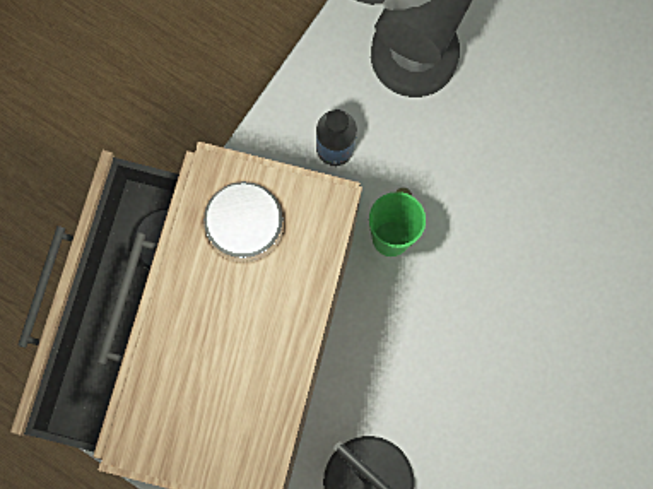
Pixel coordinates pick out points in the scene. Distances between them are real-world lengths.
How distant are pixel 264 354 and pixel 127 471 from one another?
18.7cm

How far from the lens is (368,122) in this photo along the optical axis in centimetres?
146.9

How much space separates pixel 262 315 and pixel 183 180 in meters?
0.18

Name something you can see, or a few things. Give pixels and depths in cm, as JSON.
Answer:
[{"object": "can", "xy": [243, 221], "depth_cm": 110.5}, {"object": "bottle", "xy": [335, 137], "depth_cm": 136.0}, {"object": "cup", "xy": [395, 223], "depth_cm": 143.2}]

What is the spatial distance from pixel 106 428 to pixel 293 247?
0.916ft

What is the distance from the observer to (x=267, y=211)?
1.11 metres

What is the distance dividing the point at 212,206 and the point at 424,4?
0.40 meters

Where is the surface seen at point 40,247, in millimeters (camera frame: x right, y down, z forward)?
(-622, 6, 2243)

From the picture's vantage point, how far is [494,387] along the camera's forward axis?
1388mm

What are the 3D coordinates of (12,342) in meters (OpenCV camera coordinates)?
(-0.668, 0.209, 2.197)

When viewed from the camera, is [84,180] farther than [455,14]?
Yes

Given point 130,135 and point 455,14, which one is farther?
point 130,135

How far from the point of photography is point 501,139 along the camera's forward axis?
1466 millimetres

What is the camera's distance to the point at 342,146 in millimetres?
1372

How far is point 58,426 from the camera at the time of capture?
4.161 feet

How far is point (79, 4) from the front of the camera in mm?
2368

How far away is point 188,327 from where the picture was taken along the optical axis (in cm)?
111.4
